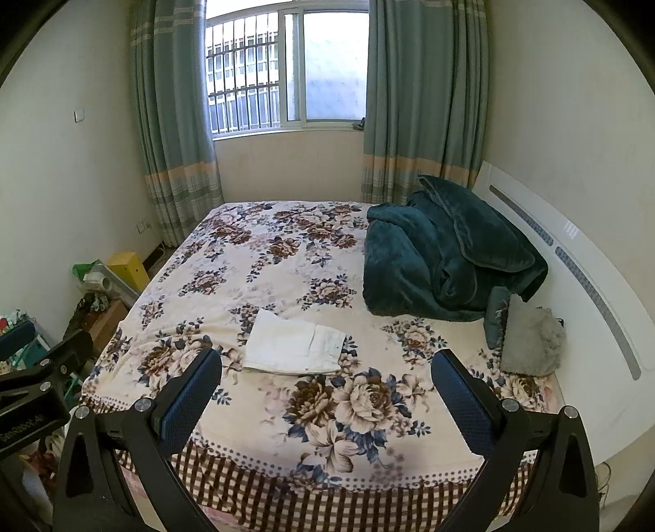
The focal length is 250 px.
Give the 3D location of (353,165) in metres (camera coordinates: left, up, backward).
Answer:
(-0.207, 0.818, -1.700)

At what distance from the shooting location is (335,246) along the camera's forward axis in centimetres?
124.5

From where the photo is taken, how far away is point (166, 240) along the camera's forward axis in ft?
6.922

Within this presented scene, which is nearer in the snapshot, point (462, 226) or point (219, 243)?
point (462, 226)

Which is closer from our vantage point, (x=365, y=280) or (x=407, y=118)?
(x=365, y=280)

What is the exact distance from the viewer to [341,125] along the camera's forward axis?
1.578 meters

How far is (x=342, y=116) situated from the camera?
1.582 metres

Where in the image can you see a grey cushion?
(532, 339)

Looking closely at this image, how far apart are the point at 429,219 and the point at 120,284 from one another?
75.62 inches

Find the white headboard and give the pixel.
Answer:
(573, 262)

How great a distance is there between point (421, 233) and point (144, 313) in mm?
1267

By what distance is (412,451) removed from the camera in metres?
0.526

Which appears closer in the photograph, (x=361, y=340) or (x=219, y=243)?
(x=361, y=340)

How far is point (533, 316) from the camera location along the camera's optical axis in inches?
26.71

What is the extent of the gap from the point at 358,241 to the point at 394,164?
73.9 centimetres

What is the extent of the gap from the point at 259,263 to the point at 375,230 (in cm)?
55.5

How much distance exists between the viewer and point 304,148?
1.664 m

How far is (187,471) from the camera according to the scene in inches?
17.60

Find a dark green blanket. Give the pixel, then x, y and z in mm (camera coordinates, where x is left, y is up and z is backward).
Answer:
(446, 257), at (-451, 76, -861)

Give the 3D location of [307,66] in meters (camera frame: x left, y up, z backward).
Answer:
(0.126, 1.537, -1.350)
